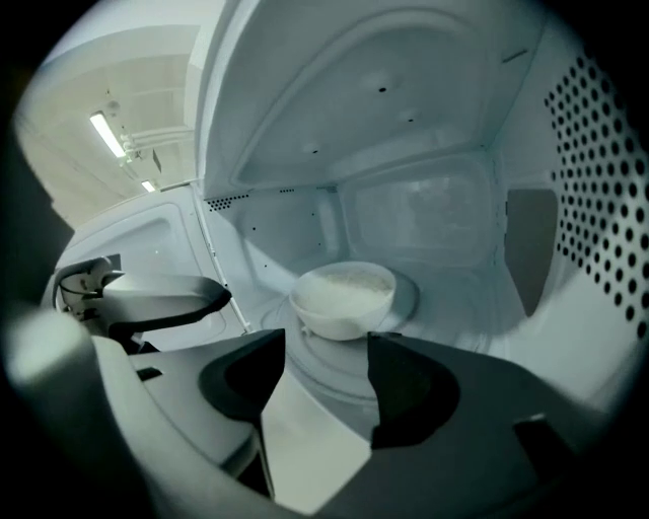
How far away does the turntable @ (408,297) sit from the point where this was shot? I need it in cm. Roughly 17.7 cm.
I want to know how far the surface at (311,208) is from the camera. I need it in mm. Looks like 287 mm.
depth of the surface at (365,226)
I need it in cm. Approximately 30.8 cm.
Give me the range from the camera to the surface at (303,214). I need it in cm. It's about 27.8 cm away.
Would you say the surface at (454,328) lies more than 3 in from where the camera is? Yes
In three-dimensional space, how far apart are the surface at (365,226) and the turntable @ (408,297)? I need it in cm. Approximately 17.5 cm.
